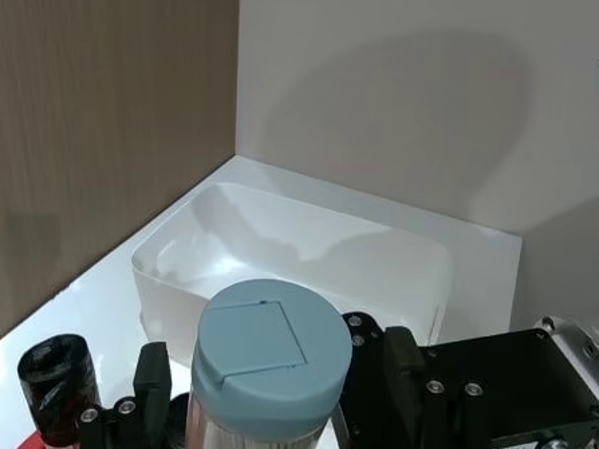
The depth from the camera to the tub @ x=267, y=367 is 17 cm.
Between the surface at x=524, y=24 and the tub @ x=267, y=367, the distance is 66 cm.
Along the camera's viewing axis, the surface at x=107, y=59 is 58 cm out.
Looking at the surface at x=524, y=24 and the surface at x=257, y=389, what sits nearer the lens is the surface at x=257, y=389.
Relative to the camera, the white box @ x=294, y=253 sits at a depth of 67 cm.
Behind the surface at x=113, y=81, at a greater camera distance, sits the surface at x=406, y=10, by 12 cm.
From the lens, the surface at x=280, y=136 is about 91 cm away.
